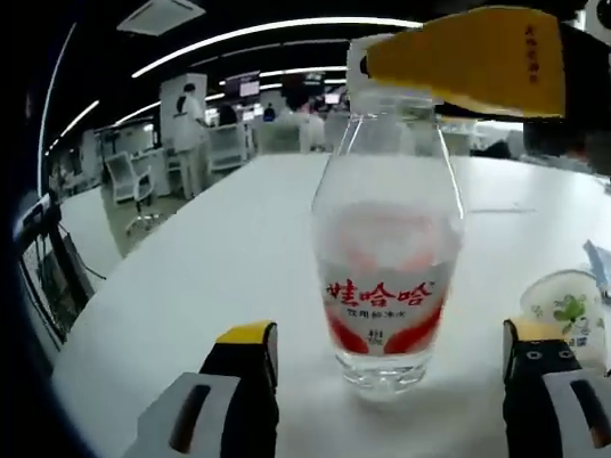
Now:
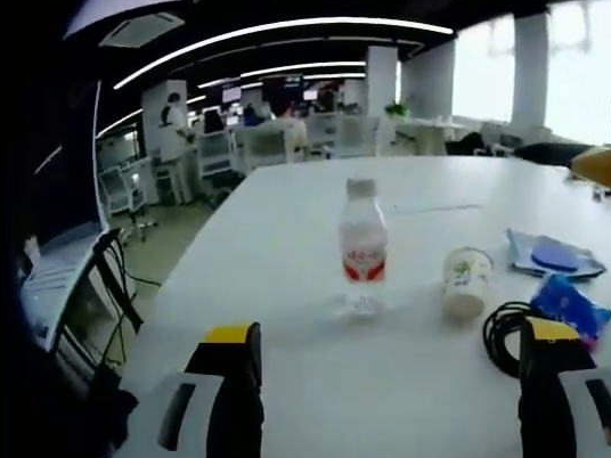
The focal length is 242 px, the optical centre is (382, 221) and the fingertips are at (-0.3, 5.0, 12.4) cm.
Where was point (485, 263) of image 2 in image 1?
[597, 297]
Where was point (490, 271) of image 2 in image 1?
[603, 311]
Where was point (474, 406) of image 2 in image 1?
out of view
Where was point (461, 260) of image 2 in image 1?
[564, 292]
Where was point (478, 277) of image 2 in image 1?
[597, 323]
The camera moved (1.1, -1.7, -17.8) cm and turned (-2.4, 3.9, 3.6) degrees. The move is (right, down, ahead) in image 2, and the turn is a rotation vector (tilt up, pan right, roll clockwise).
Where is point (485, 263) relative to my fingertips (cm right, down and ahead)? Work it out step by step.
Match in image 1: (597, 297)
Lens distortion: too large to triangulate
Depth ≈ 30.3 cm
Right of the camera ≈ 13.8 cm
Down from the camera ≈ 5.7 cm
From the fingertips = (right, down, depth) - fingertips = (13.8, 5.7, 30.3) - (-0.3, 5.0, 12.4) = (14.1, 0.7, 17.9) cm
Is that point where the fingertips would close? no
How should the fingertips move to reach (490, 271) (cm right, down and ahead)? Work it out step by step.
Match in image 1: (603, 311)
Lens distortion: too large to triangulate
Depth ≈ 30.3 cm
Right of the camera ≈ 14.8 cm
Down from the camera ≈ 6.8 cm
From the fingertips = (right, down, depth) - fingertips = (14.8, 6.8, 30.3) - (-0.3, 5.0, 12.4) = (15.1, 1.8, 17.9) cm
Is that point where the fingertips would close? no
